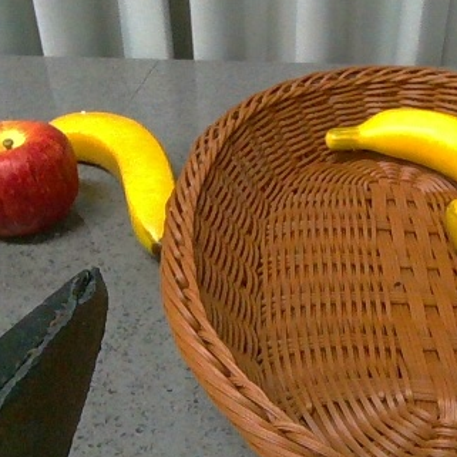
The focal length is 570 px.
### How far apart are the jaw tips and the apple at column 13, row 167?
Approx. 0.277 m

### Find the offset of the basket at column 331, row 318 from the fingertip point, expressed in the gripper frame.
Right: 0.020 m, down: 0.144 m, forward: 0.129 m

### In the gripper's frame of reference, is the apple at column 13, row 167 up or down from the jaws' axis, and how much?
Down: 0.101 m

